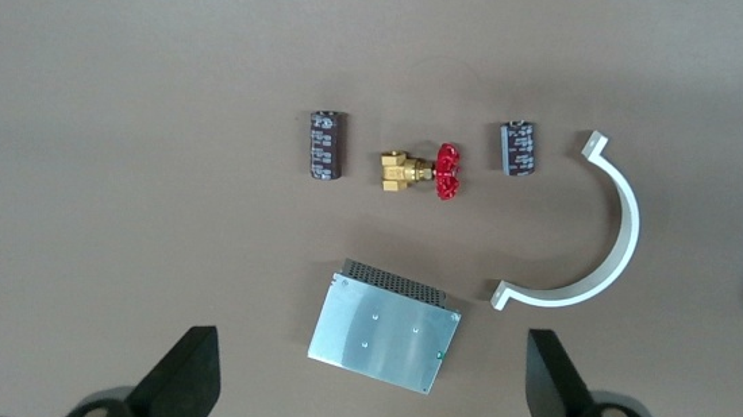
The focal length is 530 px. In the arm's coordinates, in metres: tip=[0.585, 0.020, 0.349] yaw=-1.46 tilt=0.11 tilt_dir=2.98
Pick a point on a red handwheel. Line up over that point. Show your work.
Red handwheel: at (447, 184)
Spot straight below the gripper: (404, 156)
Gap right in the image ≈ 0.039 m
Gap up in the image ≈ -0.021 m
Image right, in the arm's axes = (cos(yaw), sin(yaw)) = (cos(-1.46), sin(-1.46)) = (0.111, -0.994)
Image up, in the arm's axes = (-sin(yaw), cos(yaw)) = (0.994, 0.111)
Move = gap right * image right + gap up * image up = 0.039 * (0.111, -0.994) + (-0.021) * (0.994, 0.111) = (-0.017, -0.041) m
Target = tip + move = (0.585, 0.020) + (-0.017, -0.041) = (0.568, -0.021) m
Distance to move = sqrt((-0.017)^2 + (-0.041)^2) = 0.044 m
Lined up to begin with (within 0.02 m)? 0.044 >= 0.02, so no
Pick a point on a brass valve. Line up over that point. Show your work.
Brass valve: at (403, 170)
Spot straight below the gripper: (404, 156)
Gap right in the image ≈ -0.001 m
Gap up in the image ≈ -0.012 m
Image right, in the arm's axes = (cos(yaw), sin(yaw)) = (cos(-1.46), sin(-1.46)) = (0.111, -0.994)
Image up, in the arm's axes = (-sin(yaw), cos(yaw)) = (0.994, 0.111)
Move = gap right * image right + gap up * image up = -0.001 * (0.111, -0.994) + (-0.012) * (0.994, 0.111) = (-0.012, 0.000) m
Target = tip + move = (0.585, 0.020) + (-0.012, 0.000) = (0.573, 0.020) m
Distance to move = sqrt((-0.012)^2 + 0.000^2) = 0.012 m
Lined up to begin with (within 0.02 m)? 0.012 < 0.02, so yes
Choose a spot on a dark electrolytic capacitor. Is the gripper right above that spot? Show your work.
Dark electrolytic capacitor: at (516, 134)
Spot straight below the gripper: (404, 156)
Gap right in the image ≈ 0.102 m
Gap up in the image ≈ 0.021 m
Image right, in the arm's axes = (cos(yaw), sin(yaw)) = (cos(-1.46), sin(-1.46)) = (0.111, -0.994)
Image up, in the arm's axes = (-sin(yaw), cos(yaw)) = (0.994, 0.111)
Move = gap right * image right + gap up * image up = 0.102 * (0.111, -0.994) + 0.021 * (0.994, 0.111) = (0.032, -0.099) m
Target = tip + move = (0.585, 0.020) + (0.032, -0.099) = (0.617, -0.079) m
Distance to move = sqrt(0.032^2 + (-0.099)^2) = 0.104 m
Lined up (within 0.02 m)? 0.104 >= 0.02, so no
